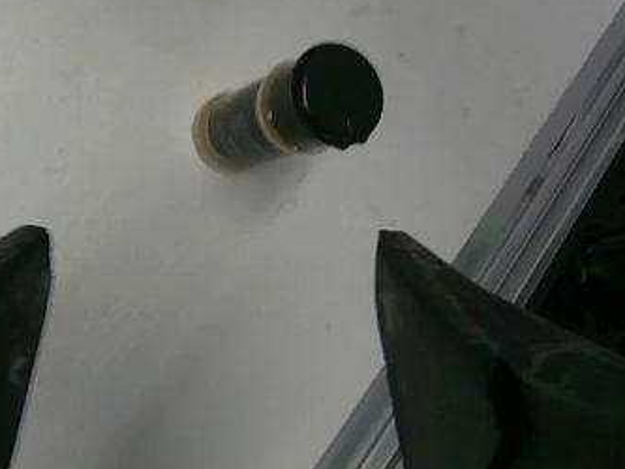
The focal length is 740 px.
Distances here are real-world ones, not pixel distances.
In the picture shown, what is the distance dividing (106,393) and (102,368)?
0.011 metres

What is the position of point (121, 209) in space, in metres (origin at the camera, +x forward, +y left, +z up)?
(0.340, 0.090, 0.012)

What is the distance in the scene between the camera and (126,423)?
339 mm

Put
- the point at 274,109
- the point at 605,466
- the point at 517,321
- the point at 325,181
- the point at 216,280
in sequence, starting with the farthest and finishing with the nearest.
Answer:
the point at 325,181 > the point at 216,280 > the point at 274,109 > the point at 517,321 > the point at 605,466

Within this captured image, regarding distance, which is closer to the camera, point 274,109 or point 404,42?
point 274,109

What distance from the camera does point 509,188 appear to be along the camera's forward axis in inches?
18.60

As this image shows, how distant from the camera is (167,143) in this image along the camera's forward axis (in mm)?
353

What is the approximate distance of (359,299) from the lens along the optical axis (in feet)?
1.344

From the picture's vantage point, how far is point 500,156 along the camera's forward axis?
469 mm

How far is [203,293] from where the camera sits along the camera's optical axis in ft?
1.185

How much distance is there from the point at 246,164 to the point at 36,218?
100mm

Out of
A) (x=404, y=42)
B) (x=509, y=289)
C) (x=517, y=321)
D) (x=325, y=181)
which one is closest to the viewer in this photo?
(x=517, y=321)

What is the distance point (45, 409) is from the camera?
32.1 cm

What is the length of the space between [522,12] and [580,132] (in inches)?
3.55

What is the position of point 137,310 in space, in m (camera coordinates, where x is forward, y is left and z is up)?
(0.344, 0.082, -0.035)

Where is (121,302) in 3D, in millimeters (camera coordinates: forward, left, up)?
(339, 89, -32)

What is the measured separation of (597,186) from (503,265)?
95mm

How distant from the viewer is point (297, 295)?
38.9 centimetres

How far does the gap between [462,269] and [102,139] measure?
0.227 m

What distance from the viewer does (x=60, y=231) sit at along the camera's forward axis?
0.325 m

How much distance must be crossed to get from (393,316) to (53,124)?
24.9 cm

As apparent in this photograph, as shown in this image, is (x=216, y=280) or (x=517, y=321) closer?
(x=517, y=321)

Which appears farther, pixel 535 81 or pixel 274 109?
pixel 535 81
